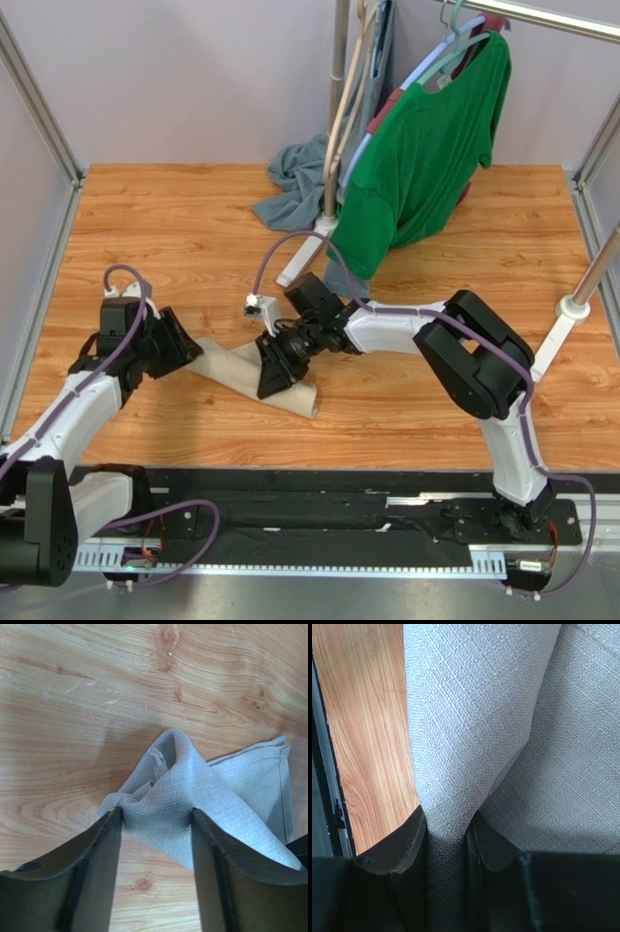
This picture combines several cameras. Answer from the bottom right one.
Lining my fingers up with the weave seen at (465, 720) takes a sideways move of 0.8 centimeters right.
As far as I can tell, the weave seen at (465, 720) is 10.0 centimeters from the camera.
